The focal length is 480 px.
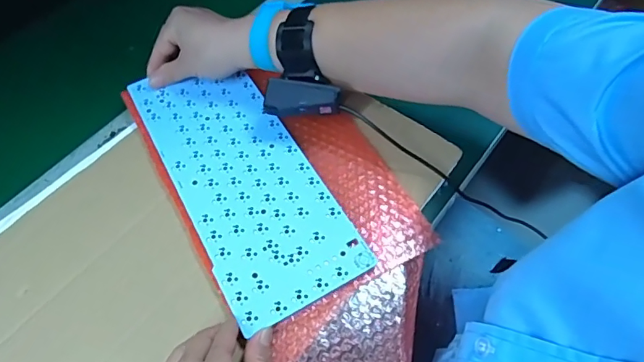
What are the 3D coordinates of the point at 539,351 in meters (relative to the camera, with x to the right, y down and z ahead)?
(0.115, 0.090, 0.254)

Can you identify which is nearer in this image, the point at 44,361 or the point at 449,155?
the point at 44,361

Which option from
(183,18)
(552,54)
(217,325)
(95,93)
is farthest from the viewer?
(95,93)

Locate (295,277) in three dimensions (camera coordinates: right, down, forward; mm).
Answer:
(-22, 79, 397)

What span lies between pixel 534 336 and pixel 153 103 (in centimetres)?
41.8

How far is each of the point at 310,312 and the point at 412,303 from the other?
0.087 meters

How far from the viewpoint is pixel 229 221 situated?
42.7 centimetres

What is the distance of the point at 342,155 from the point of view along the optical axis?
1.525 feet

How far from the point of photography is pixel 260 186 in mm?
447

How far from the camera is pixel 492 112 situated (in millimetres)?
399

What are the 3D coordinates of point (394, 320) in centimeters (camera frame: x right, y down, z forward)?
(5.9, 11.4, 39.3)

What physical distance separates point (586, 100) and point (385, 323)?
0.725 feet

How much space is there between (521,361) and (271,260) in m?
0.212

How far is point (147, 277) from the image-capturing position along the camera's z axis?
421 mm

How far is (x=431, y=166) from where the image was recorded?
45.3 centimetres

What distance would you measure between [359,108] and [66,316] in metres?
0.333

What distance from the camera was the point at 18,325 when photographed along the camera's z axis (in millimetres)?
400

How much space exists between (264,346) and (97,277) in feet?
0.559

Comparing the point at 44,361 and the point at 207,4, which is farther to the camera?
the point at 207,4

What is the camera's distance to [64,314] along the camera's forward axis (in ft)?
1.332

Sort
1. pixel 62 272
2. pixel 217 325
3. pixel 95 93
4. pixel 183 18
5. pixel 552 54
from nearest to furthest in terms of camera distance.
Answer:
pixel 552 54 < pixel 217 325 < pixel 62 272 < pixel 183 18 < pixel 95 93

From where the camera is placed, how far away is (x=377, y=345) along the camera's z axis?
0.383m

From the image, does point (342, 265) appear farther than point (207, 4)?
No
